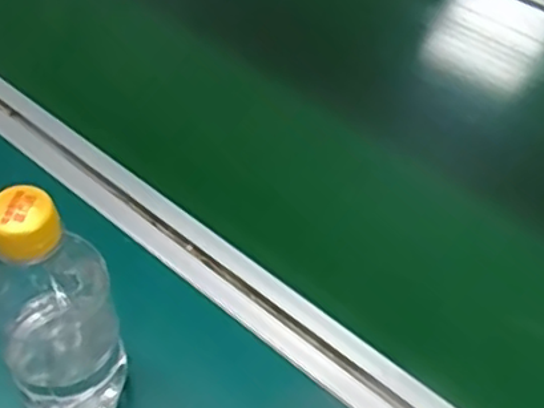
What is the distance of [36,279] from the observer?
409mm

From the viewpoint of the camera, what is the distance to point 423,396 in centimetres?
45.1

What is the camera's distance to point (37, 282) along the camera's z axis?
41.1cm

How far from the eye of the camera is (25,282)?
40.5cm

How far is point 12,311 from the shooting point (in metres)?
0.406

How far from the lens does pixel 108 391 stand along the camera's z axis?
42.1 cm

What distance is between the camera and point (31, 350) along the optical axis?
41.5 cm

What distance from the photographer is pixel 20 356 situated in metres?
0.412
